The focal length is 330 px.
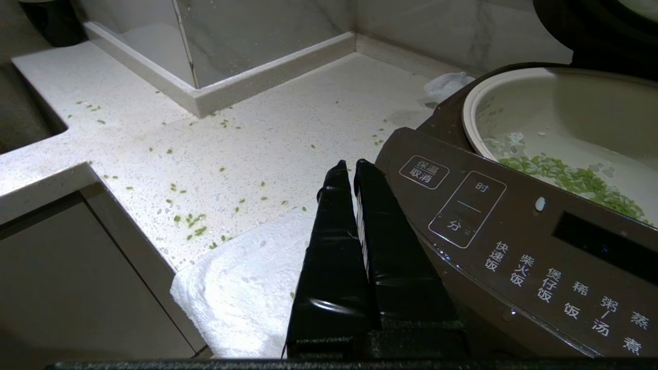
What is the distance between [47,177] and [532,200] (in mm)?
570

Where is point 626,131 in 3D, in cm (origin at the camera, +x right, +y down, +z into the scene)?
(29.7, -5.7, 34.1)

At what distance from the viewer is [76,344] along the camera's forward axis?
2.150 ft

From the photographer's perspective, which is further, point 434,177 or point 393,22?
point 393,22

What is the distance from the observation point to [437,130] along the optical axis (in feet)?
0.904

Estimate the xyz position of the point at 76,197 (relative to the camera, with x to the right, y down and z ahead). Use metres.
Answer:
(-0.392, 0.016, 0.498)

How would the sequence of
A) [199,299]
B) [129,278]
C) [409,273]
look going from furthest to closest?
1. [129,278]
2. [199,299]
3. [409,273]

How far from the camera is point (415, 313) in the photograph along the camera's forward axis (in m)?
0.072

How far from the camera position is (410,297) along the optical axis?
0.246 ft

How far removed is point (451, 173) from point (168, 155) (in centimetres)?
43.3

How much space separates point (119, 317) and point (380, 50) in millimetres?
804

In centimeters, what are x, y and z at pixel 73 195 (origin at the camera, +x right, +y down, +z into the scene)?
(-39.3, 1.2, 49.5)

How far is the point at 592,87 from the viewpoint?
331 mm

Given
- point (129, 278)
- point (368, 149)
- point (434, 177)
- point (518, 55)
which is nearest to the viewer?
point (434, 177)

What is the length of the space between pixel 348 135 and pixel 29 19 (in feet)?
2.735

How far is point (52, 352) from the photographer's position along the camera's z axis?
0.628m

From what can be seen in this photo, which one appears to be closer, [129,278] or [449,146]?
[449,146]

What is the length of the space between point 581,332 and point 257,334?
248 millimetres

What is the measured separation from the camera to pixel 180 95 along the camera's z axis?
0.566 metres

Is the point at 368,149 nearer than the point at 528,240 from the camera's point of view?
No

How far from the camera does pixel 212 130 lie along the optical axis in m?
0.537

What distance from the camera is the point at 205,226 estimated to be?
395 millimetres

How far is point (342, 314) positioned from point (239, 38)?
583mm
